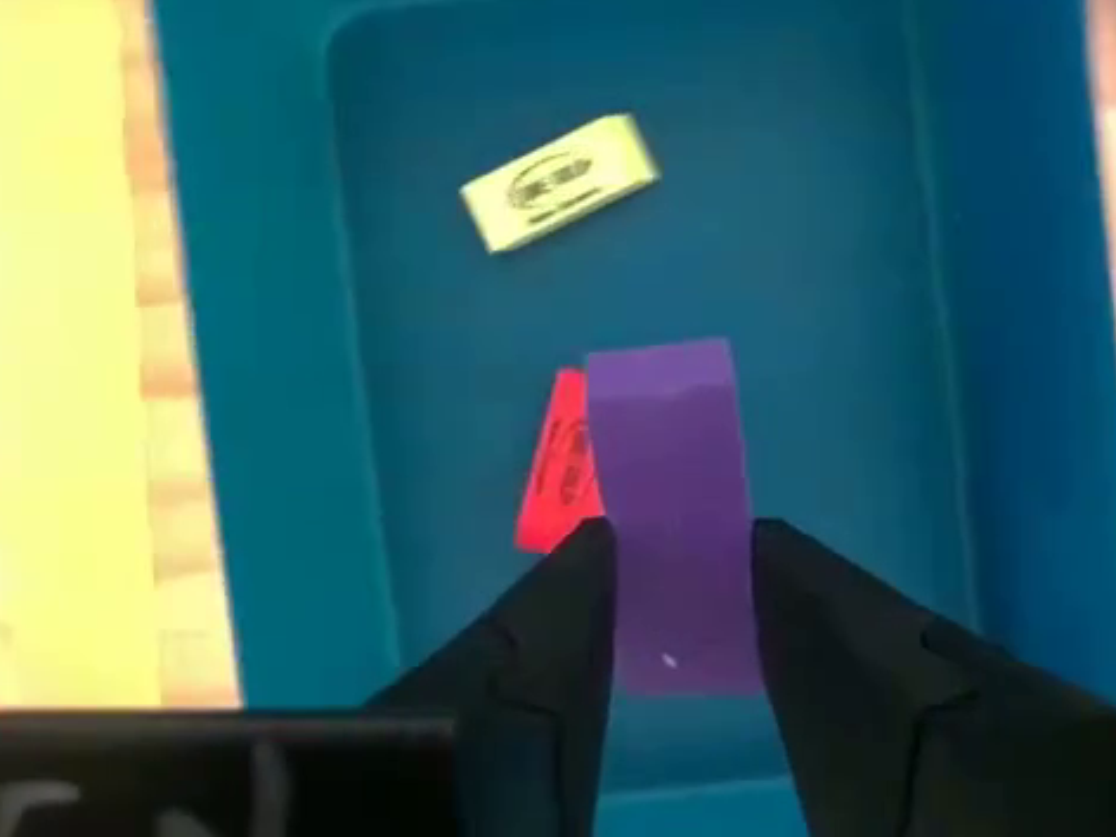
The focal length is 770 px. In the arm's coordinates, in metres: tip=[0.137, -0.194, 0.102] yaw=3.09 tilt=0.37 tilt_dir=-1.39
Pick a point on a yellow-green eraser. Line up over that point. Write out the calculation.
Yellow-green eraser: at (592, 166)
Going straight down, the gripper lands at: (694, 544)
Error right in the picture ≈ -0.028 m
Error up in the picture ≈ 0.087 m
Picture right, in the arm's axes = (cos(yaw), sin(yaw)) = (cos(3.09), sin(3.09)) = (-0.999, 0.052)
Picture up, in the arm's axes = (-sin(yaw), cos(yaw)) = (-0.052, -0.999)
Move = error right * picture right + error up * picture up = -0.028 * (-0.999, 0.052) + 0.087 * (-0.052, -0.999) = (0.023, -0.088) m
Goal = tip + move = (0.137, -0.194) + (0.023, -0.088) = (0.160, -0.282) m
Length of the move = sqrt(0.023^2 + (-0.088)^2) = 0.091 m
Lined up before the move (within 0.02 m)? 0.091 >= 0.02, so no
